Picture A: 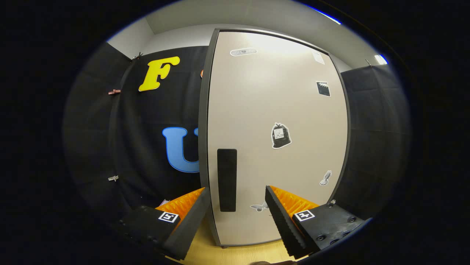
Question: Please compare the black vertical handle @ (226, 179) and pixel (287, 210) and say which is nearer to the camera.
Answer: Pixel (287, 210)

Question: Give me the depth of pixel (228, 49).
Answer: Approx. 20.0 cm

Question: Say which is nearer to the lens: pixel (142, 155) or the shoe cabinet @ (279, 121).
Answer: The shoe cabinet @ (279, 121)

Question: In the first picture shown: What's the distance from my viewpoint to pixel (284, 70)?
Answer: Approx. 21.3 cm

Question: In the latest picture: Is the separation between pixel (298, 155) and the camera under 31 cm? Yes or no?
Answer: Yes

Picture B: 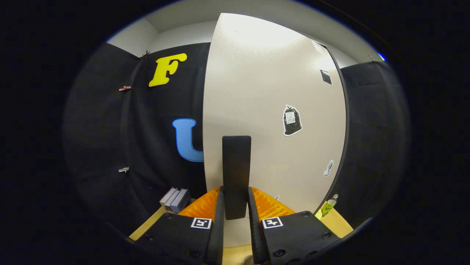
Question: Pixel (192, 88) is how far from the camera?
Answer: Approx. 70.9 cm

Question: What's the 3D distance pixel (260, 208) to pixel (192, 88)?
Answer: Approx. 82.7 cm

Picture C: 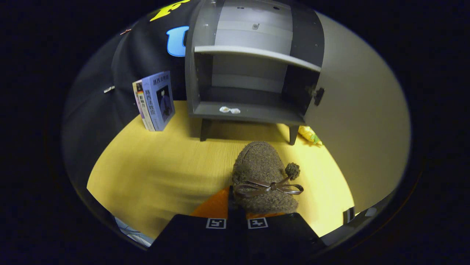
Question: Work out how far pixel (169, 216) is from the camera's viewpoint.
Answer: Approx. 18.7 cm

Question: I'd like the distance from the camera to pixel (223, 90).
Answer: Approx. 52.5 cm

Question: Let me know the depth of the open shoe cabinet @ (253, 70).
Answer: Approx. 49.2 cm

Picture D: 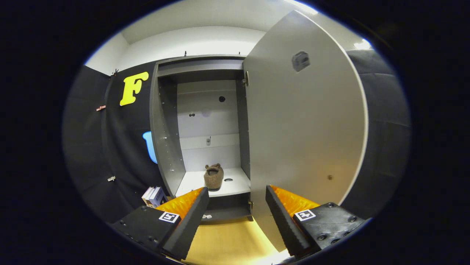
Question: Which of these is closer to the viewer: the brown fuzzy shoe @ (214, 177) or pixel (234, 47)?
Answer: The brown fuzzy shoe @ (214, 177)

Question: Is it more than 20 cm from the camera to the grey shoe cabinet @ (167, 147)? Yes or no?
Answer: Yes

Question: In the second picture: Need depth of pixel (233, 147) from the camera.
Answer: Approx. 12.3 cm

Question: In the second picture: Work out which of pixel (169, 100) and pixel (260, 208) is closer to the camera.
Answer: Pixel (260, 208)

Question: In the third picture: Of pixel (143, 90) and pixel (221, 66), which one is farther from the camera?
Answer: Pixel (221, 66)

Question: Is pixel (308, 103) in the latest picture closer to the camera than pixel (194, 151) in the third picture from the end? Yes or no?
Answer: Yes

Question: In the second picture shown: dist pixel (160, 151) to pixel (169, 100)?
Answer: Approx. 39.1 cm

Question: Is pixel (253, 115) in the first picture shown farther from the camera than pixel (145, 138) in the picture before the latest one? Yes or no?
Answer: No

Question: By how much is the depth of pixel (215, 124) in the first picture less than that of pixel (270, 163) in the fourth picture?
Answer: 8.3 cm

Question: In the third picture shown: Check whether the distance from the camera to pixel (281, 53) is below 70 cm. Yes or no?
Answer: Yes

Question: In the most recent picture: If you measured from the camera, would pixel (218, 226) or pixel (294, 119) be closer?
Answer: Pixel (294, 119)

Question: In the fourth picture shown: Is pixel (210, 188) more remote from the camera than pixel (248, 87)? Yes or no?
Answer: Yes

